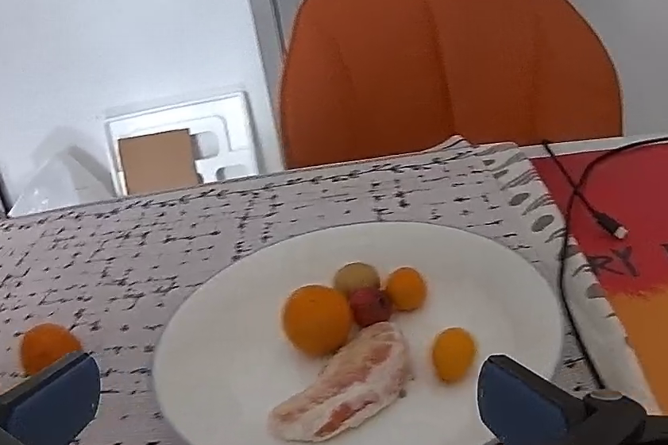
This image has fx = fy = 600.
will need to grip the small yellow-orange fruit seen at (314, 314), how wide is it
1.6 in
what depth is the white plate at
12.6 in
